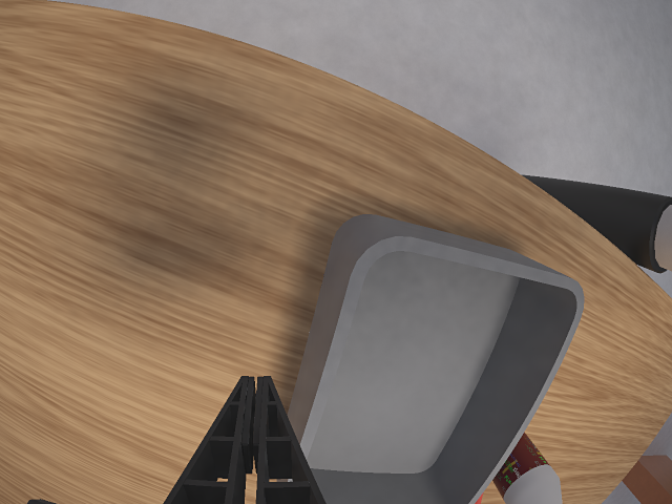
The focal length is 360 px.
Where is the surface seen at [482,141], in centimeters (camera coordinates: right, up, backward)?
(41.7, 30.6, -91.8)

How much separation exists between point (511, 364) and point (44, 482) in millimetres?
584

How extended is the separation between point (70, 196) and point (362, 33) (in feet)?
2.73

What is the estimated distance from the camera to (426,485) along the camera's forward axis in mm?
317

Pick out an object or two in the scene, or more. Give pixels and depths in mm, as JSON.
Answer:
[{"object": "bottle", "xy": [527, 477], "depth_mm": 239}, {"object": "bin", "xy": [425, 362], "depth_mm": 298}]

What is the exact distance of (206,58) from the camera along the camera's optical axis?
0.22m

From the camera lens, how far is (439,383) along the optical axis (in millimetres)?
307

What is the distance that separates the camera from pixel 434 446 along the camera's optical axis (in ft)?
1.08

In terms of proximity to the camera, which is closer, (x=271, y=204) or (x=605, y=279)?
(x=271, y=204)

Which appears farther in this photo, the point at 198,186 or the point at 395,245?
the point at 198,186

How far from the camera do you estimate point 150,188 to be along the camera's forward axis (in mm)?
236

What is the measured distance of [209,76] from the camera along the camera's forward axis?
222 mm

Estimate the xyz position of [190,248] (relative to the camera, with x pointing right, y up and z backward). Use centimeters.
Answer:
(-10.8, 0.3, -25.1)

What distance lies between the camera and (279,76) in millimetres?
229

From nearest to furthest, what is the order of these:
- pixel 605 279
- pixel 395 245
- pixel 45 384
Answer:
1. pixel 395 245
2. pixel 45 384
3. pixel 605 279

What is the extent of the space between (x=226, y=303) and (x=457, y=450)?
266 millimetres

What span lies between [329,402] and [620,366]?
391mm

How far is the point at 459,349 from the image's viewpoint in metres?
0.30
